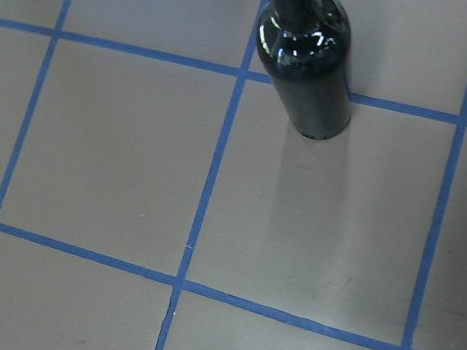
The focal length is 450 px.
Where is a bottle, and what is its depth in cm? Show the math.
Position in the image: (303, 34)
Edge pixels: (266, 69), (344, 69)
Size in pixels = 344 - 266 = 78 px
Physical size: about 5.9 cm
Distance from the camera = focal length * physical size / size in pixels = 450 * 5.9 / 78 = 34.0 cm
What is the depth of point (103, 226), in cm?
50.3
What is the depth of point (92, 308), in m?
0.493
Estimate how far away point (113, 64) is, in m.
0.526
